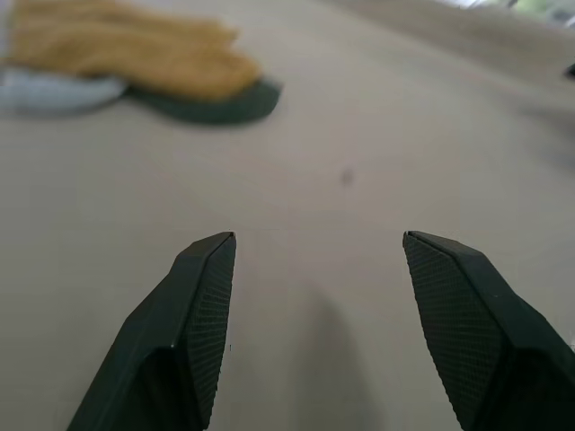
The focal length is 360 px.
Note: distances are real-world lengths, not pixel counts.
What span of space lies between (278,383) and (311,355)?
14 millimetres

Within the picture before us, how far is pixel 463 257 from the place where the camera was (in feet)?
0.24

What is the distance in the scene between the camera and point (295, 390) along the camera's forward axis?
9.7cm

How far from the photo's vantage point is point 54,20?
240 mm

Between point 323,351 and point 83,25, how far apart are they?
9.98 inches

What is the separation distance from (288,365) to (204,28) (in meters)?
0.26

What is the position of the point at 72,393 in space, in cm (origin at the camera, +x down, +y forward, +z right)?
(4.4, 8.7, -5.4)

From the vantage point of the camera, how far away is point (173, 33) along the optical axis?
0.25 metres

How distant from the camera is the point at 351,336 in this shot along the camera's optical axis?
0.11 m

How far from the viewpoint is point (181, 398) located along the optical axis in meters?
0.06

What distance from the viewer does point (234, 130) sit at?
191mm

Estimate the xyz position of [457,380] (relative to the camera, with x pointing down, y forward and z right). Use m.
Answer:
(0.033, 0.071, 0.035)

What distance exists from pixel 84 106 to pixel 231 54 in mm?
98

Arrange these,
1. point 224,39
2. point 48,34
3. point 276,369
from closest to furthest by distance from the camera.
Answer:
1. point 276,369
2. point 48,34
3. point 224,39

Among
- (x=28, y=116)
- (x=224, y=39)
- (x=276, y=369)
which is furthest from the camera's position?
(x=224, y=39)

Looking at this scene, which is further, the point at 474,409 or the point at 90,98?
the point at 90,98

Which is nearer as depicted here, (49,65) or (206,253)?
(206,253)

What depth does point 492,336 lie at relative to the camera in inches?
2.39

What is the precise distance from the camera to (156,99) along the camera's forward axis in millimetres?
200

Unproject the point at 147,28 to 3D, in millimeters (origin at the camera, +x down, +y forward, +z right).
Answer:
(-134, 246, -99)

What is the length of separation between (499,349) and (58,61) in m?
0.24

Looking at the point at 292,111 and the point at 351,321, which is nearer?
the point at 351,321
